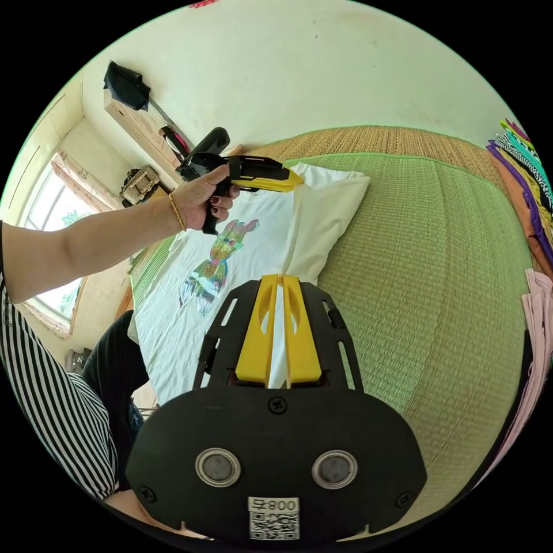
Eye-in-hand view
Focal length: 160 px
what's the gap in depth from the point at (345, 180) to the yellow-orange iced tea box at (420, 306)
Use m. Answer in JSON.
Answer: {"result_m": null}
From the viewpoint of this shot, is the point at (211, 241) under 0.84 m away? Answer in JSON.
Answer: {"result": true}
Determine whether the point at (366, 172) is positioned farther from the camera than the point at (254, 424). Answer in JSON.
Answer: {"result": true}
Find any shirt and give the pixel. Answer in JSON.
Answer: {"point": [190, 299]}
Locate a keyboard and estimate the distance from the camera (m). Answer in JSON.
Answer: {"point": null, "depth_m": null}
